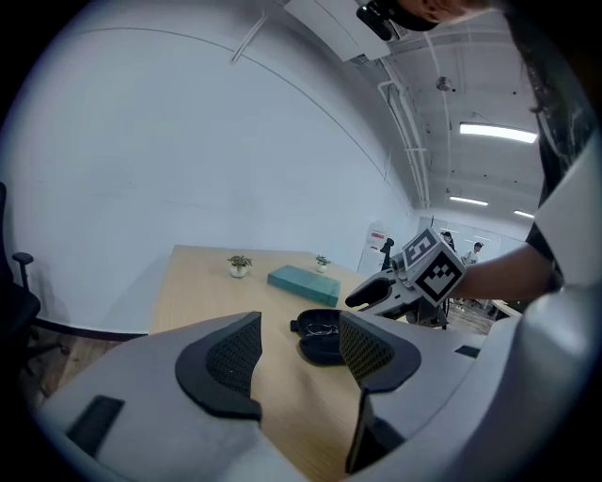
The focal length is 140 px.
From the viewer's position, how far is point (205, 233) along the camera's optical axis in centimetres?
77.1

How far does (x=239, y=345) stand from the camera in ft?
0.233

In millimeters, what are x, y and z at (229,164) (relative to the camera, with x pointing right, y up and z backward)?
(-443, 484, -767)

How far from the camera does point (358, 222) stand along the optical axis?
189.7 centimetres

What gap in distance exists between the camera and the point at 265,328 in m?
0.274

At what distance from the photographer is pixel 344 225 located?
1.682m

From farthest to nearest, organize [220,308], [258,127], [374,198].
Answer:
[374,198] > [258,127] > [220,308]

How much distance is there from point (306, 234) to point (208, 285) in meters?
1.008

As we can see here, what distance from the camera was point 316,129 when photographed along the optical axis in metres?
1.113

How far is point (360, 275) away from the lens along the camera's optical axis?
845 mm

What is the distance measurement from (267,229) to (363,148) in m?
1.731

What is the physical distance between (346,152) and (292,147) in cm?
78.4

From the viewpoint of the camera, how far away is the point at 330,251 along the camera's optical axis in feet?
5.266

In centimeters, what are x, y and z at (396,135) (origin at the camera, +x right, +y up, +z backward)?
(214.5, 240.5, -238.6)

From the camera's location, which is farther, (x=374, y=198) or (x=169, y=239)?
(x=374, y=198)

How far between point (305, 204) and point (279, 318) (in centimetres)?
104.5

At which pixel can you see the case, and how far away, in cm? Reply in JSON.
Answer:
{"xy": [320, 341], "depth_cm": 24.8}

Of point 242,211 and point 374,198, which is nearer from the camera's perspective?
point 242,211
